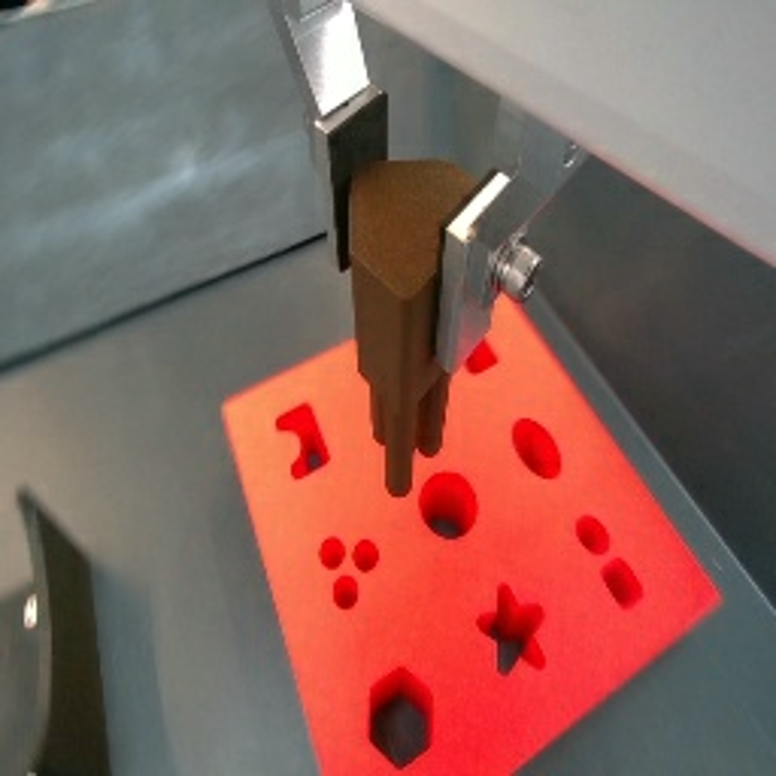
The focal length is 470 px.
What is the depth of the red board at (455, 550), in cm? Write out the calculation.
True size ~ 23.4 cm
Edge pixels: (277, 600), (651, 497)
Apparent size = sqrt((651 - 277)**2 + (600 - 497)**2) = 388 px
Depth = focal length * true size / apparent size = 470 * 23.4 / 388 = 28.3 cm
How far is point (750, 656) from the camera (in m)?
0.30
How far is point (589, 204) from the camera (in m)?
0.37
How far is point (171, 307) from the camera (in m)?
0.45
